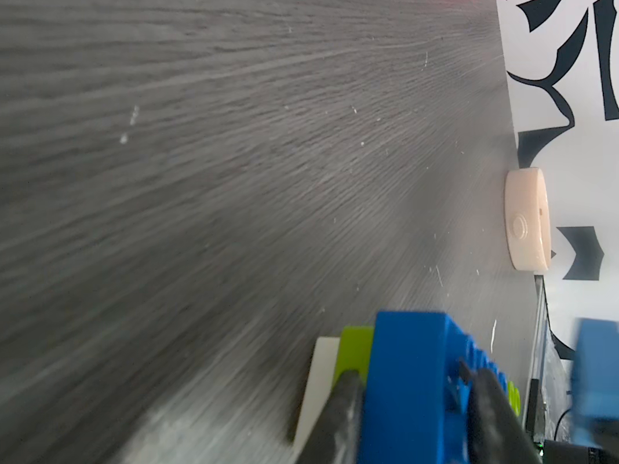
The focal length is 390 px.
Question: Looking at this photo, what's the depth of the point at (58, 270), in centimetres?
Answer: That's 8.8 centimetres.

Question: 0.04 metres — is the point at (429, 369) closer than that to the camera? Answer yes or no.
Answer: no

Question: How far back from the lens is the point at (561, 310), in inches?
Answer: It's about 25.3 inches away.

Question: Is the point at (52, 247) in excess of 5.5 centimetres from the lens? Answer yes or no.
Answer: yes

